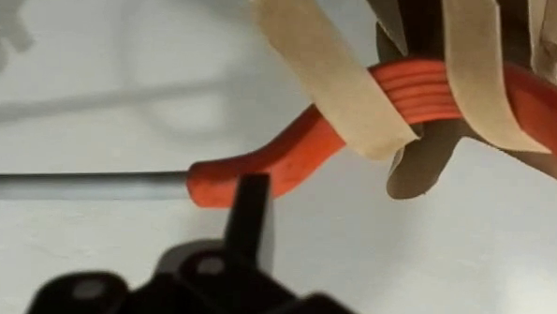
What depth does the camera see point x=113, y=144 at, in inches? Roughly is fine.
21 inches.

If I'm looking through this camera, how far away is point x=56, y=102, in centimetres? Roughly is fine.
54 centimetres.

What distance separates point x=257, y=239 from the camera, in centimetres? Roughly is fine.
13 centimetres.

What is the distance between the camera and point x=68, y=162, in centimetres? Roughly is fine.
51 centimetres.

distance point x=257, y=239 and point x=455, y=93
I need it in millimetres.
84 millimetres.

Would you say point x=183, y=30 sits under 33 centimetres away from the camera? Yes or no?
No.

